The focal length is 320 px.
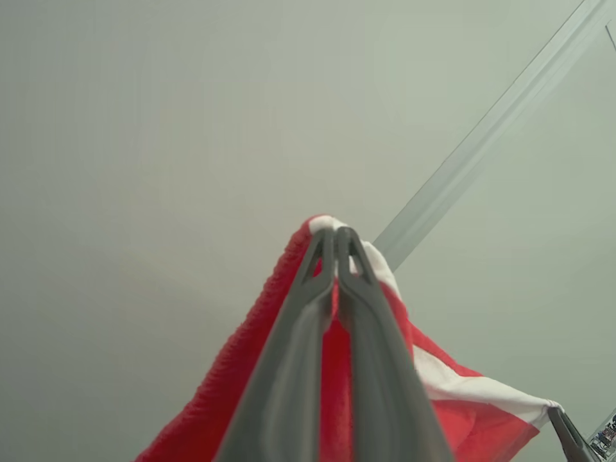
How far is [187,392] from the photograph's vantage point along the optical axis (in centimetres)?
44.1

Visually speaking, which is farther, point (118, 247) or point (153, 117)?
point (118, 247)

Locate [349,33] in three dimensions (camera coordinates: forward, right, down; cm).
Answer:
(35.6, 4.8, -23.1)

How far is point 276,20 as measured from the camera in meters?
0.323

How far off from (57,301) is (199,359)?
0.592ft

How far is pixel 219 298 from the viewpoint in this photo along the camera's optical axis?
0.408 metres

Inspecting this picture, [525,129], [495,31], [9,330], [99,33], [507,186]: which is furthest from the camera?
[507,186]

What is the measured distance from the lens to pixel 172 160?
33.2cm

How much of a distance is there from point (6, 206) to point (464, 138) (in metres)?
0.561

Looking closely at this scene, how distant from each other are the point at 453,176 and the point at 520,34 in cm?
24.0

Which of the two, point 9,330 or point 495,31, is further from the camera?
point 495,31

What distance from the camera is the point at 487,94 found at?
46.3 centimetres

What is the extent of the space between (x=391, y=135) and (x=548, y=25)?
34.5cm

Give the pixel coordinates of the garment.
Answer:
(464, 411)

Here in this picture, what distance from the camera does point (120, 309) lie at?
1.196ft

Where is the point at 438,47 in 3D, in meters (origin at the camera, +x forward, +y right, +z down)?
(0.407, 0.177, -0.249)

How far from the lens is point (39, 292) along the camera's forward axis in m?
0.325

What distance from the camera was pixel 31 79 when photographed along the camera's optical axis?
0.263m
